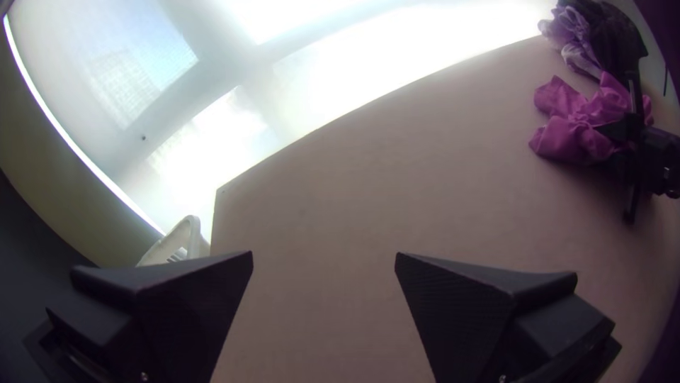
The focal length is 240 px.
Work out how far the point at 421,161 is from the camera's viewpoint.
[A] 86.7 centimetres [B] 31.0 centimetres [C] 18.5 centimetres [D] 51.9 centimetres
[B] 31.0 centimetres
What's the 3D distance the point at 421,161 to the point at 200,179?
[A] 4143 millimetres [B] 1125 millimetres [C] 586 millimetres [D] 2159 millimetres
[C] 586 millimetres
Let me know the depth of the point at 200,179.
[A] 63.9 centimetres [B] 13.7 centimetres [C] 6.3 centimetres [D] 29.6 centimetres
[A] 63.9 centimetres
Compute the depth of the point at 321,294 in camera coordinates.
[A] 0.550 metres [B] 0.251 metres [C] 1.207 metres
[B] 0.251 metres
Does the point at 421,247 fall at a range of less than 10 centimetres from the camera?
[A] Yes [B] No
[B] No
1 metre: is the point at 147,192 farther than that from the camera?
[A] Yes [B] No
[B] No
